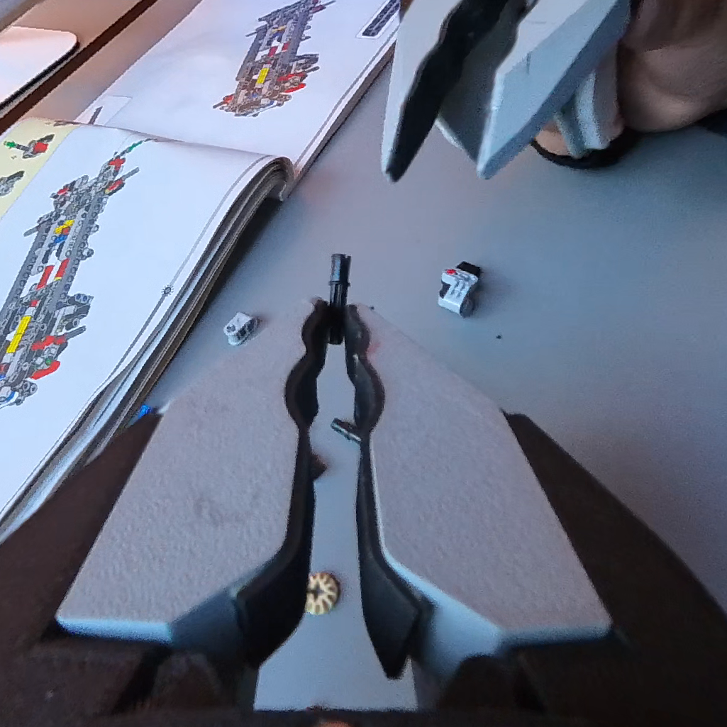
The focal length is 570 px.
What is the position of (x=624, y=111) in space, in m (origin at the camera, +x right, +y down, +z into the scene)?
(0.121, -0.118, 0.272)

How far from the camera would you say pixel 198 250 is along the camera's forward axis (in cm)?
25.6

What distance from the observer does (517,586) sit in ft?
0.229

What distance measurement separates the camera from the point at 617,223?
260mm

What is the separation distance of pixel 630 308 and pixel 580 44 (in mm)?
110

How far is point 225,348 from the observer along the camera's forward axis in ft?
0.836

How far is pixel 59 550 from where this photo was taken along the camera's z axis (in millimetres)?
71

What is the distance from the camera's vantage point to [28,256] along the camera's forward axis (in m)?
0.294

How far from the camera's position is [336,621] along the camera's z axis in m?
0.182

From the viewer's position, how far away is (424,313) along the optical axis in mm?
248

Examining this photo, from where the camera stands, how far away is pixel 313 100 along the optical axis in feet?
1.155

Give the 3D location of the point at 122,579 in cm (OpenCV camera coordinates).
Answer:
(-2.9, 2.6, 6.8)

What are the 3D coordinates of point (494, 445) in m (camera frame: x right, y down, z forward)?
(0.020, 0.013, 0.090)
